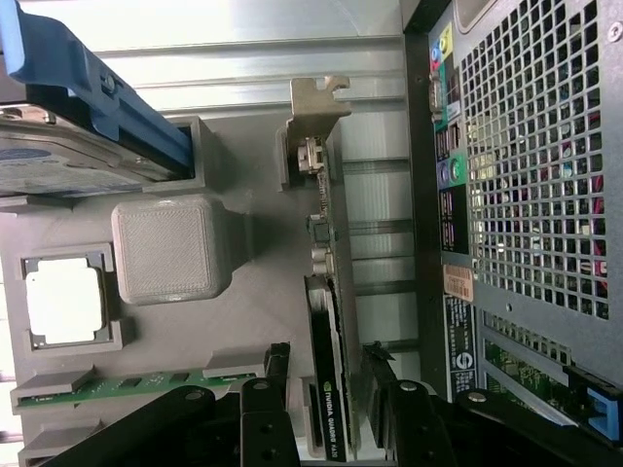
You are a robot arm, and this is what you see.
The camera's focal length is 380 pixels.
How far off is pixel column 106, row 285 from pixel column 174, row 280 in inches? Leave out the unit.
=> 6.2
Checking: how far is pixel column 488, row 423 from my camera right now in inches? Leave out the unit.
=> 3.5
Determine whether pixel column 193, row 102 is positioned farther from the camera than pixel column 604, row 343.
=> Yes.
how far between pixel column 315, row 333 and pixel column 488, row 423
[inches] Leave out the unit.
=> 3.5
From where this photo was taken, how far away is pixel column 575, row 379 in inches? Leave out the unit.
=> 4.8
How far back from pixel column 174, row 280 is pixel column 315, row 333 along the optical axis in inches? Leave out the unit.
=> 2.6
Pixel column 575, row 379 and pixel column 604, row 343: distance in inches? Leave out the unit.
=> 0.7
